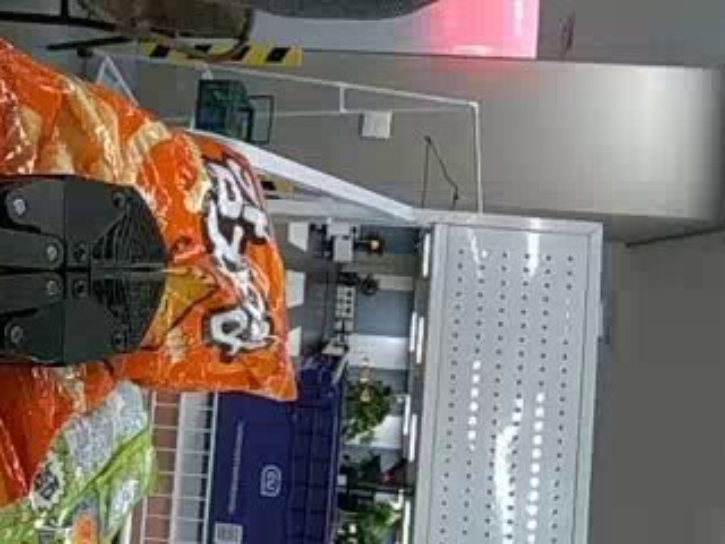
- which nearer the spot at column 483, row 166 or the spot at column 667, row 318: the spot at column 483, row 166
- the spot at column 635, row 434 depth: 2.8 m
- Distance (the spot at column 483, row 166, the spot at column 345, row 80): 0.8 m
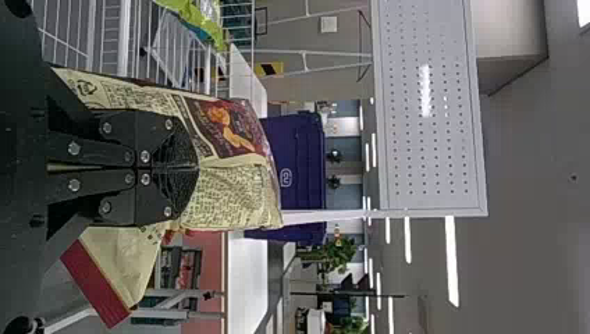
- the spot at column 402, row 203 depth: 0.6 m
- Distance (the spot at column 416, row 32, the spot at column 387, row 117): 0.2 m
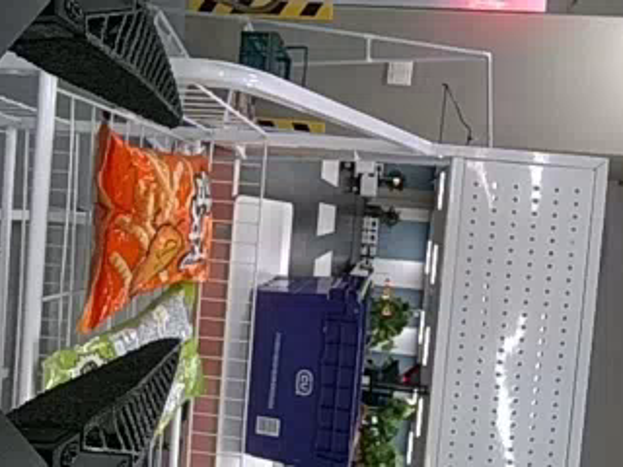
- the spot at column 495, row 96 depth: 2.0 m
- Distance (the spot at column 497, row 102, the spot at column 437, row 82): 0.3 m
